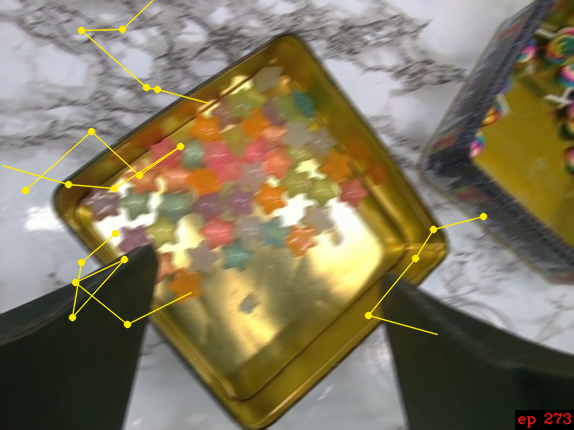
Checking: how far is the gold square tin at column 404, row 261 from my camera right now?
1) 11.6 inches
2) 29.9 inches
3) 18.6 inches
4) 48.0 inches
1
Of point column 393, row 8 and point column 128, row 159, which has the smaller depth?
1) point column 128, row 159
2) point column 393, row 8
1
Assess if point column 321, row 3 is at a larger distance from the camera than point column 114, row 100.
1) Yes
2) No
1
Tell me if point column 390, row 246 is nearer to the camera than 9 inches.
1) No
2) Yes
1
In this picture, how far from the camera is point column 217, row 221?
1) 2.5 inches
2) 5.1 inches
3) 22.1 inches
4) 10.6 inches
4
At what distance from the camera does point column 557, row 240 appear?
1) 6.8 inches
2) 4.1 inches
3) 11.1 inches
3
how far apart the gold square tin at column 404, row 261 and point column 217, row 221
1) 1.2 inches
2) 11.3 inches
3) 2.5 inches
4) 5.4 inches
4
